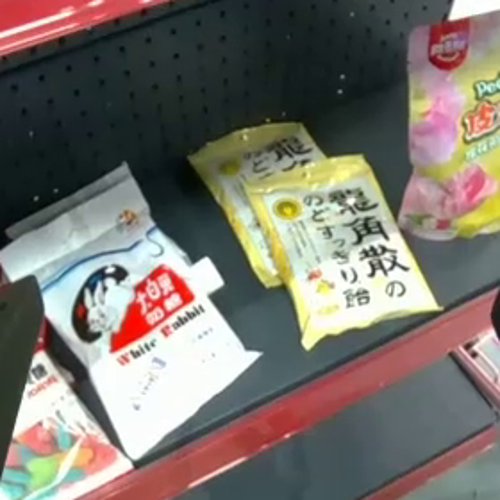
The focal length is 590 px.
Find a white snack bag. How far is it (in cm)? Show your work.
Position in the image: (143, 327)
Edges: (58, 216), (195, 408)
Size in the image = sqrt((195 - 58)**2 + (408 - 216)**2) = 236 px
Actual size ~ 20.9 cm
Distance from the camera = focal length * actual size / size in the image = 590 * 20.9 / 236 = 52.2 cm
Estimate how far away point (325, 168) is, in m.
0.596
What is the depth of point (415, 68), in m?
0.453
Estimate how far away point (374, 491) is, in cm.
87.0
